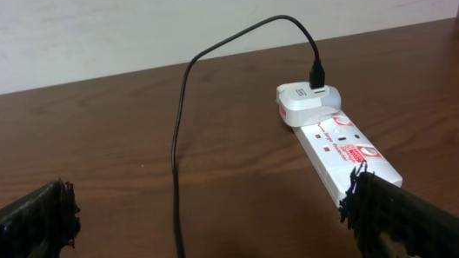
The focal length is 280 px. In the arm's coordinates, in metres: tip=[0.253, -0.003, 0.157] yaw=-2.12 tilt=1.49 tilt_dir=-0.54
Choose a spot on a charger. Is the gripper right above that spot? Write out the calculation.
Charger: at (304, 104)
Spot straight below the gripper: below the picture
Error right in the picture ≈ 0.100 m
Error up in the picture ≈ 0.220 m
Picture right, in the arm's axes = (cos(yaw), sin(yaw)) = (cos(-2.12), sin(-2.12)) = (-0.522, -0.853)
Picture up, in the arm's axes = (-sin(yaw), cos(yaw)) = (0.853, -0.522)
Move = error right × picture right + error up × picture up = 0.100 × (-0.522, -0.853) + 0.220 × (0.853, -0.522) = (0.135, -0.200) m
New position = tip + move = (0.253, -0.003) + (0.135, -0.200) = (0.388, -0.203) m
Length of the move = √(0.135² + (-0.200)²) = 0.241 m
Lined up (within 0.02 m)? 0.241 ≥ 0.02, so no
